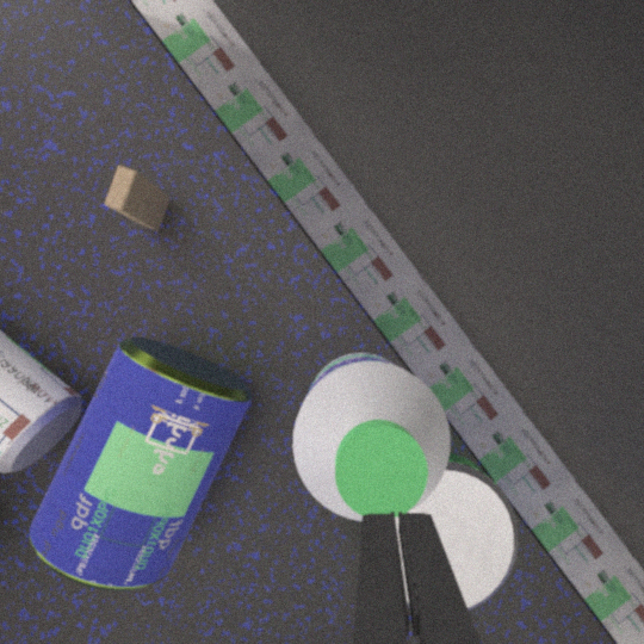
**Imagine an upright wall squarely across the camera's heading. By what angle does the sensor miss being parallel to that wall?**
~88 degrees

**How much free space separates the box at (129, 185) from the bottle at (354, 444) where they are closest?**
~13.1 cm

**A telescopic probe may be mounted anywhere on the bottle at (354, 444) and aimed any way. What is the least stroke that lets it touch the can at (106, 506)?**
~2.9 cm

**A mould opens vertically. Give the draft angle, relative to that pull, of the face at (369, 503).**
~90 degrees

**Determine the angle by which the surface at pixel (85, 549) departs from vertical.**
~88 degrees

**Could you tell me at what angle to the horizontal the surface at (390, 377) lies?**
~57 degrees

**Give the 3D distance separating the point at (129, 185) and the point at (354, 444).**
~18.4 cm

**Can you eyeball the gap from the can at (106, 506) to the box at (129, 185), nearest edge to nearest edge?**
~6.4 cm

